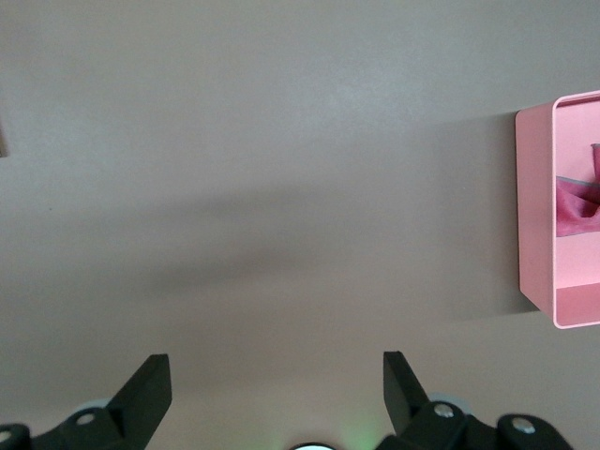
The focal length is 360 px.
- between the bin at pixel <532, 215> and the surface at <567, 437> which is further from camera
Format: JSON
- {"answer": "surface at <567, 437>"}
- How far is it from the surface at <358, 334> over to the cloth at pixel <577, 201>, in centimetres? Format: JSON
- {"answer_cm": 39.6}
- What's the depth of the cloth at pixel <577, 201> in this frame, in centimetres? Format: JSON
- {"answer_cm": 53.6}
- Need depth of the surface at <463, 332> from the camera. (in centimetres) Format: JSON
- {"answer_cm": 62.6}
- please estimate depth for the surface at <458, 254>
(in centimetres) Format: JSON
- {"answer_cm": 59.5}
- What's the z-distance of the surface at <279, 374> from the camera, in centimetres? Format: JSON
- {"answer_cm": 64.9}
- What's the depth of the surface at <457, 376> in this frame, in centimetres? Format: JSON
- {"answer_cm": 64.5}
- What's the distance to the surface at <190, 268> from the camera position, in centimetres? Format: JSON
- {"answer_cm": 60.6}
